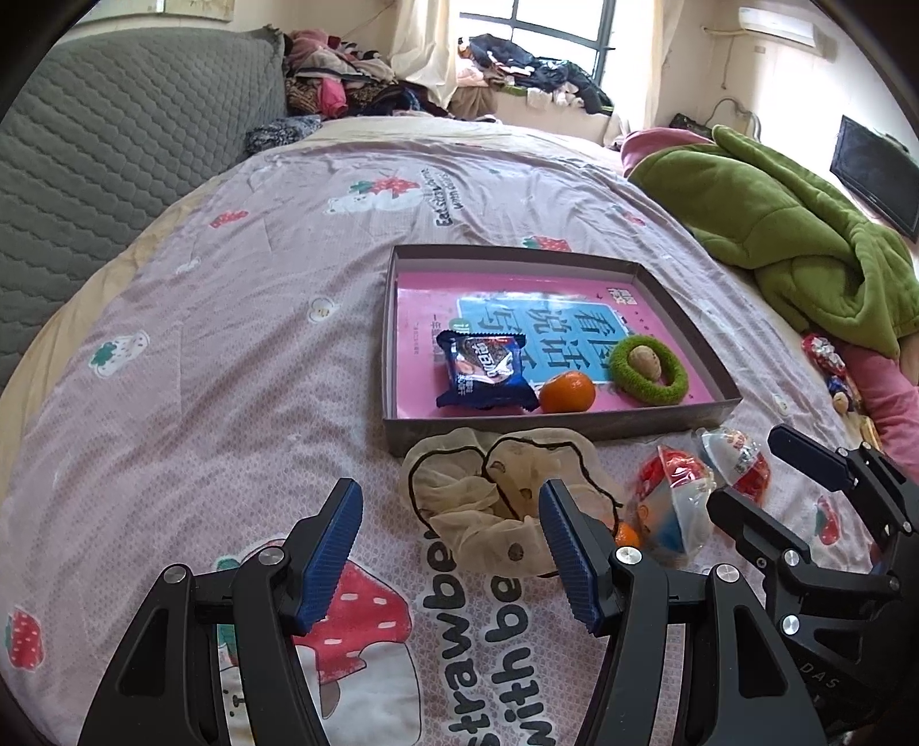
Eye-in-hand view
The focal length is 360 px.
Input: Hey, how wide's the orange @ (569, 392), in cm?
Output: Around 2.7 cm.
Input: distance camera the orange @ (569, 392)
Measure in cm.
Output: Around 22.2 cm.
